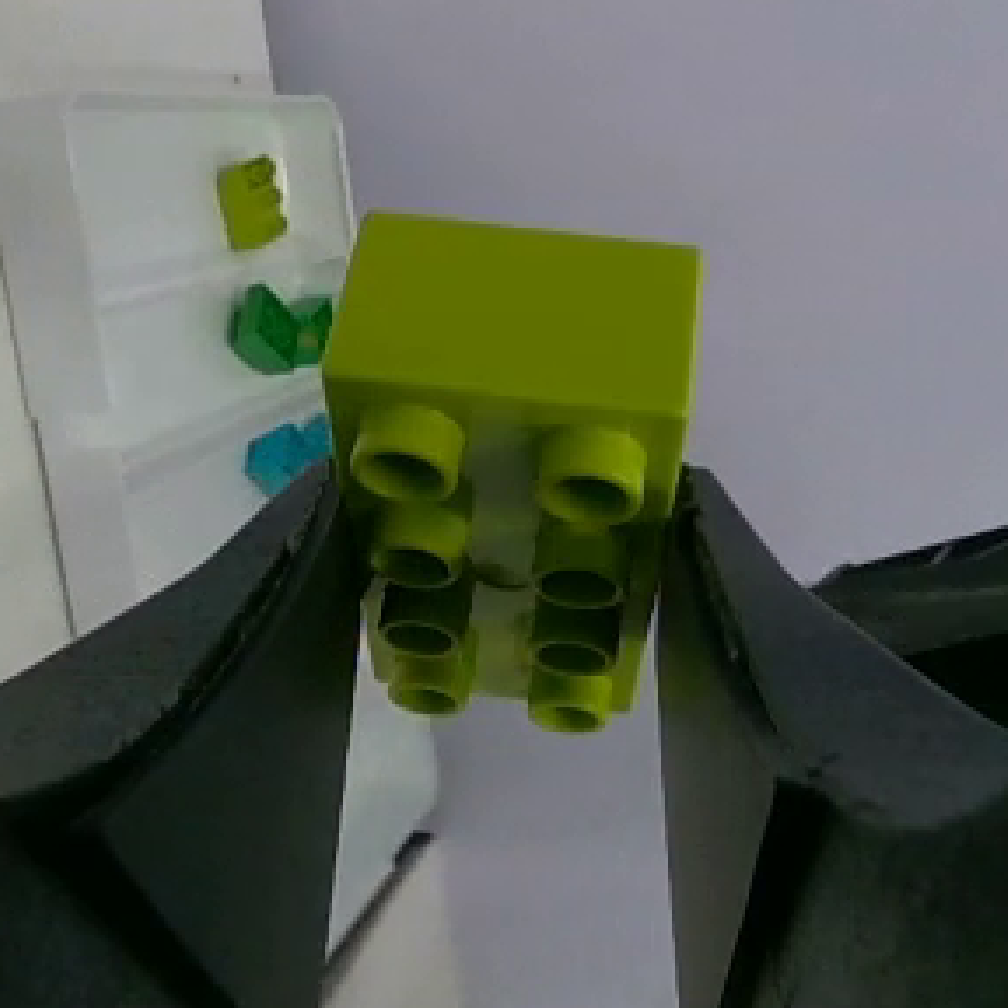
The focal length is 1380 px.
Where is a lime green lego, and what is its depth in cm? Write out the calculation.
Position in the image: (505, 365)
Edges: (337, 456), (674, 494)
Span in pixels = √((674 − 337)² + (494 − 456)²) = 339 px
Physical span ≈ 3.0 cm
Distance = focal length × physical span ÷ span in pixels = 1380 × 3.0 ÷ 339 = 12.2 cm
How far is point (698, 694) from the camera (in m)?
0.10
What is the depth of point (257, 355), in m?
0.74
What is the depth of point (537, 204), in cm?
84.0
